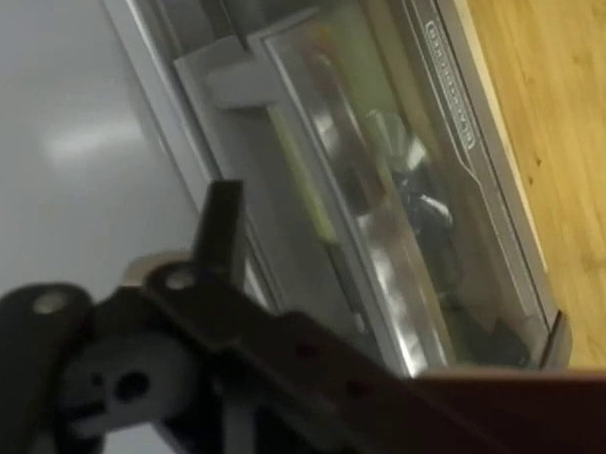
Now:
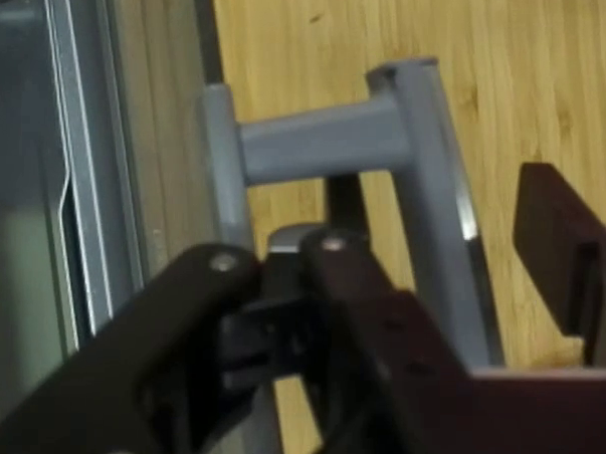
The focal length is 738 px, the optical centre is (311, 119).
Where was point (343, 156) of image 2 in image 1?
moved
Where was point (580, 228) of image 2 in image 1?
on the gripper
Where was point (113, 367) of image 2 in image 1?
on the gripper
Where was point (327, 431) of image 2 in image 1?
on the gripper
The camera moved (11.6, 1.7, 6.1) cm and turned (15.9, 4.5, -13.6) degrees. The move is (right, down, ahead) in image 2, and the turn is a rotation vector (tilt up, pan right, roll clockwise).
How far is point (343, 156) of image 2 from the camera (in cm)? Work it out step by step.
Match in image 1: it moved, so can't triangulate
Estimated depth ≈ 15.2 cm
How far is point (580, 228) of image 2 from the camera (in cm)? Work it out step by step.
Match in image 1: it moves with the camera, so can't triangulate
Estimated depth ≈ 13.6 cm
